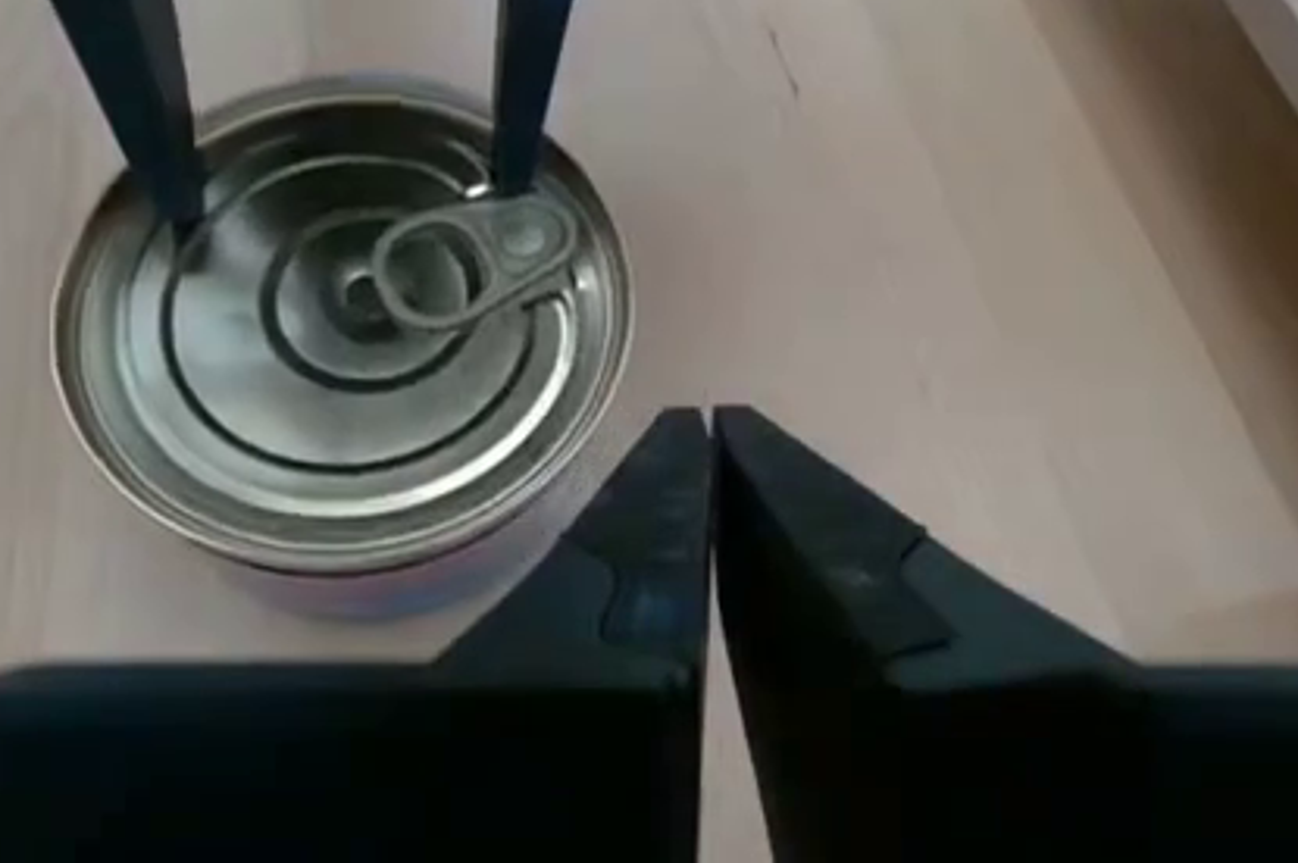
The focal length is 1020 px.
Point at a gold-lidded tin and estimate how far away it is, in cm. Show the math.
Position in the image: (326, 439)
Edges: (111, 189), (568, 460)
Size in the image = √((568 − 111)² + (460 − 189)²) = 531 px
Physical size ≈ 9.1 cm
Distance = focal length × physical size / size in the image = 1020 × 9.1 / 531 = 17.5 cm
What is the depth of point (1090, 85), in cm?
26.9
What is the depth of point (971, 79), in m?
0.26
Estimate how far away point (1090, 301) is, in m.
0.23
